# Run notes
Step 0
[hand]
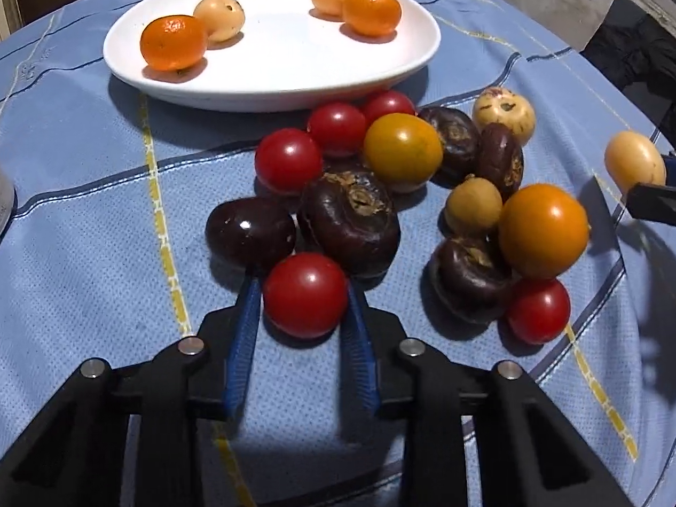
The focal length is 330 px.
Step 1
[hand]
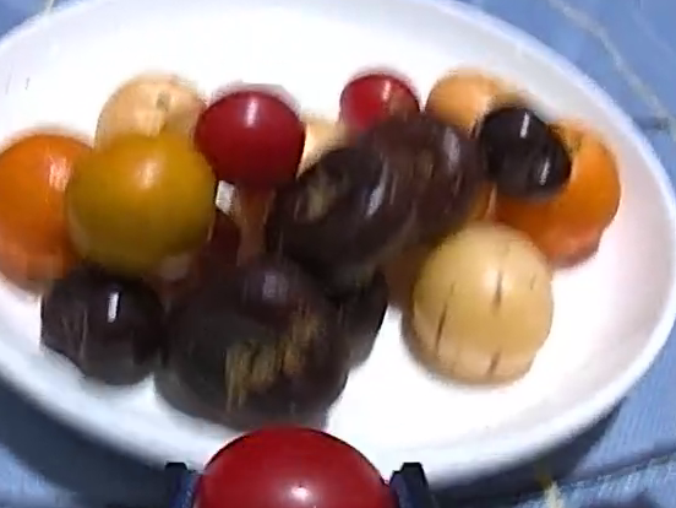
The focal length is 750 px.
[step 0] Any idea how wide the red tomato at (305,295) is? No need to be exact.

0.03 m

